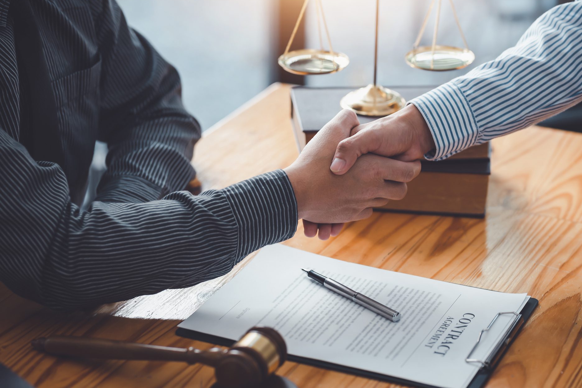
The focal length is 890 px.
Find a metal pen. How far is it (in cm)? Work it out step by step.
Position in the image: (355, 296)
Endpoints: (301, 269), (399, 319)
Size in pixels = √((399 − 301)² + (319 − 269)²) = 110 px
Actual size ≈ 12.9 cm
Distance from the camera = focal length × actual size ÷ size in pixels = 890 × 12.9 ÷ 110 = 104.4 cm
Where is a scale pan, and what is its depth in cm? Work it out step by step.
Position in the image: (313, 61)
Endpoints: (279, 61), (349, 61)
Size in pixels = 349 − 279 = 70 px
Actual size ≈ 10.7 cm
Distance from the camera = focal length × actual size ÷ size in pixels = 890 × 10.7 ÷ 70 = 136.0 cm
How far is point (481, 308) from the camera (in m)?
1.03
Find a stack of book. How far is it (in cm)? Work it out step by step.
Position in the image: (434, 177)
Endpoints: (291, 94), (484, 200)
Size in pixels = √((484 − 291)² + (200 − 94)²) = 220 px
Actual size ≈ 31.0 cm
Distance from the camera = focal length × actual size ÷ size in pixels = 890 × 31.0 ÷ 220 = 125.4 cm
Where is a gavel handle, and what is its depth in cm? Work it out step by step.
Position in the image: (113, 349)
Endpoints: (31, 343), (202, 356)
Size in pixels = √((202 − 31)² + (356 − 343)²) = 171 px
Actual size ≈ 17.9 cm
Distance from the camera = focal length × actual size ÷ size in pixels = 890 × 17.9 ÷ 171 = 93.2 cm
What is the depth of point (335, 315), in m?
1.02
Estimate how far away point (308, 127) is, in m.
1.26
